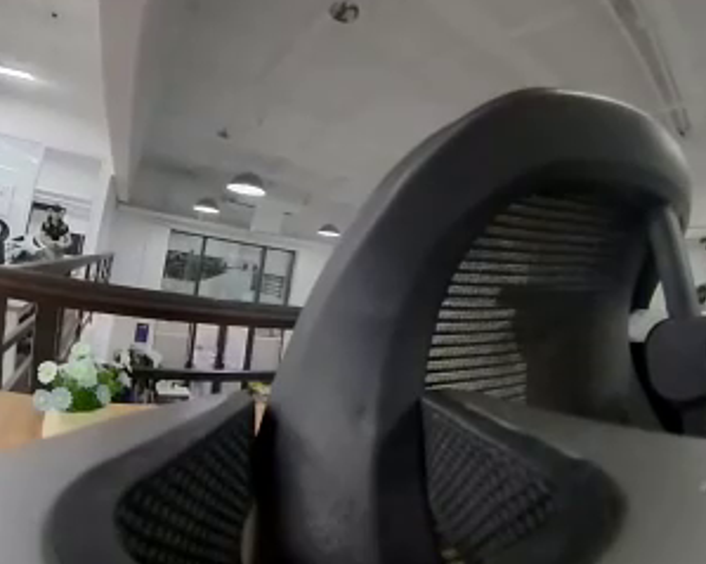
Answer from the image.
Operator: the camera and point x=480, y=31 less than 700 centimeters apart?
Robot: yes
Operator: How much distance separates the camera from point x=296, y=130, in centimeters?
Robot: 504.9 centimeters
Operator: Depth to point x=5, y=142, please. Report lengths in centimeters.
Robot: 318.6 centimeters
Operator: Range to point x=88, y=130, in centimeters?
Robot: 387.9 centimeters
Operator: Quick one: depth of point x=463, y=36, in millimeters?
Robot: 2857 millimeters
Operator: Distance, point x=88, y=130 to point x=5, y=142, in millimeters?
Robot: 1165 millimeters
